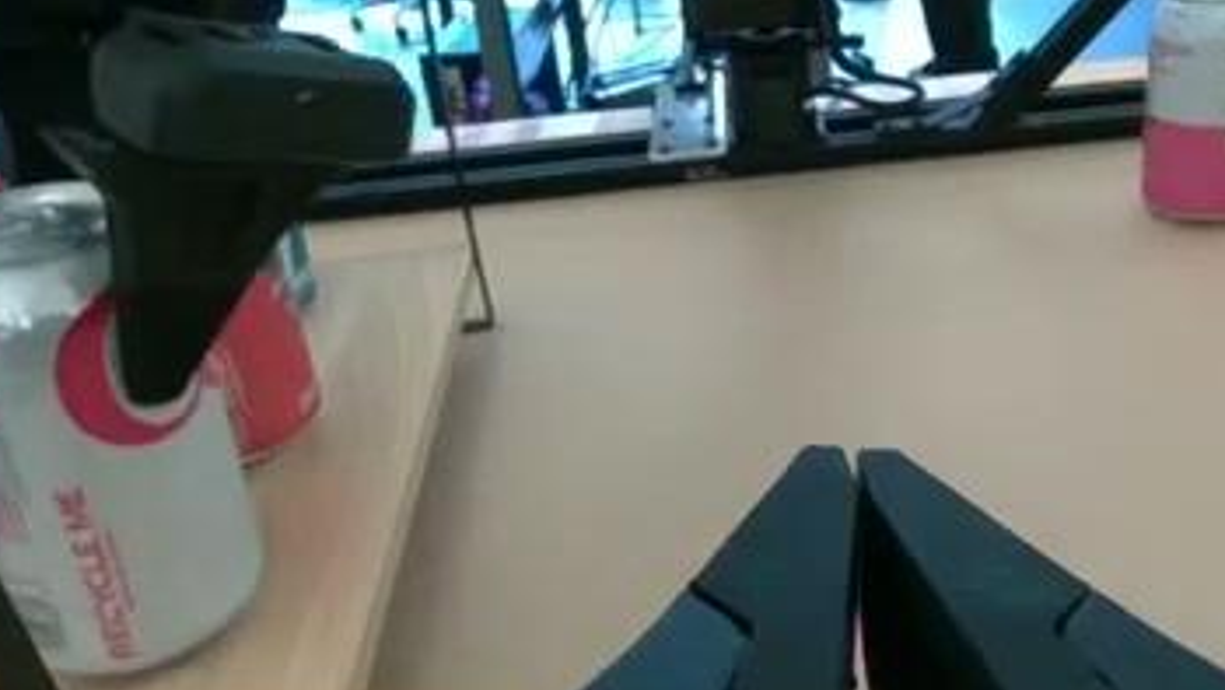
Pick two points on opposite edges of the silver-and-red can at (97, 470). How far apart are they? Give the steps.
Real span: about 13.2 cm
Opposite edges: (1, 195), (166, 664)
Span in pixels = sqrt((166 - 1)^2 + (664 - 195)^2) = 497 px
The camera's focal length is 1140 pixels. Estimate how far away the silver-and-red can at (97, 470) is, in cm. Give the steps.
Distance from the camera = focal length * real span / span in pixels = 1140 * 13.2 / 497 = 30.3 cm
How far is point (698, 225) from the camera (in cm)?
68.7
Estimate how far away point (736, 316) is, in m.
0.58
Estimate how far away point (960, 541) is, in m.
0.08
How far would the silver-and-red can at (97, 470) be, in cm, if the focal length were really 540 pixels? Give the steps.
Distance from the camera = focal length * real span / span in pixels = 540 * 13.2 / 497 = 14.3 cm
